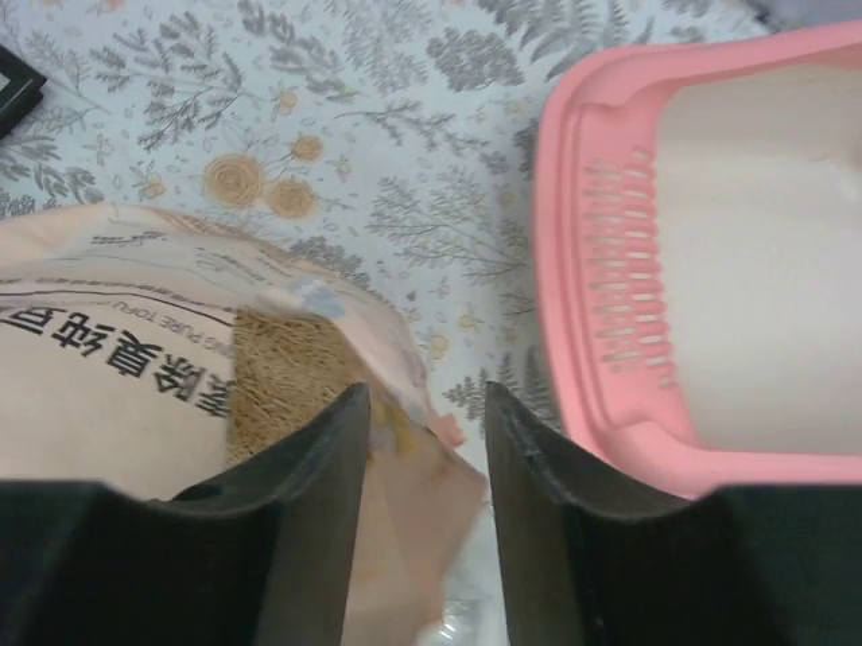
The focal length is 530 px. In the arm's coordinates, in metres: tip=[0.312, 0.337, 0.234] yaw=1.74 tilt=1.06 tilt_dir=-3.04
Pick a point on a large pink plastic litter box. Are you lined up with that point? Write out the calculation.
Large pink plastic litter box: at (698, 189)
Spot straight below the gripper: (393, 415)
Offset right in the picture: about 0.230 m
Offset up in the picture: about 0.173 m
Picture right, in the arm's axes = (cos(yaw), sin(yaw)) = (cos(1.74), sin(1.74)) = (-0.168, 0.986)
Picture up, in the arm's axes = (-sin(yaw), cos(yaw)) = (-0.986, -0.168)
Move = offset right * picture right + offset up * picture up = 0.230 * (-0.168, 0.986) + 0.173 * (-0.986, -0.168) = (-0.209, 0.198) m
Goal = tip + move = (0.312, 0.337) + (-0.209, 0.198) = (0.103, 0.535) m
Distance to move = sqrt((-0.209)^2 + 0.198^2) = 0.288 m
Lined up (within 0.02 m)? 0.288 >= 0.02, so no
